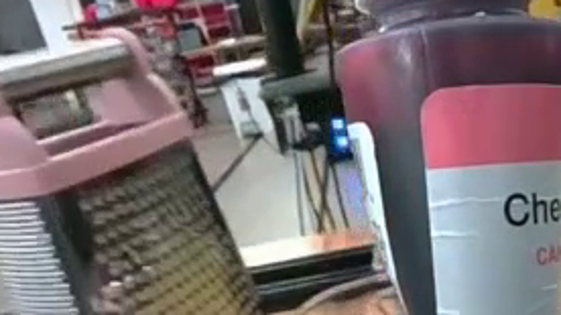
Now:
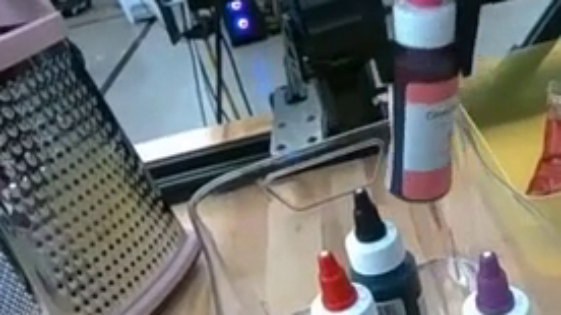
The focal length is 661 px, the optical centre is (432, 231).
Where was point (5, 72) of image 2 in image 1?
[125, 167]
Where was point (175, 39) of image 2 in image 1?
[284, 150]
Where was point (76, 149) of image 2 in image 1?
[182, 250]
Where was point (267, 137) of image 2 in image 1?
[368, 250]
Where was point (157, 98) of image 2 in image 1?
[256, 207]
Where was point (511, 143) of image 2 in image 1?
out of view
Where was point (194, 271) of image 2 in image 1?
out of view
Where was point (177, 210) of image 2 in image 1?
out of view
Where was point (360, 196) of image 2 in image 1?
moved
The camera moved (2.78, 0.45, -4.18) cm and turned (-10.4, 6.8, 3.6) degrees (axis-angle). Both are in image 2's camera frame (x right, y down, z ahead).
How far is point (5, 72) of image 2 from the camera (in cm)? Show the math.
Match in image 1: (125, 167)
Lens distortion: too large to triangulate
Estimated depth ≈ 36.9 cm
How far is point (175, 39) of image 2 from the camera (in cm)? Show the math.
Match in image 1: (284, 150)
Lens distortion: small
Corrected for the turn = (284, 150) rotated by (10.4, -6.8, -3.6) degrees = (182, 32)
Parallax in x = 182 - 175 = 7 px, too small to triangulate
Estimated depth ≈ 99.7 cm
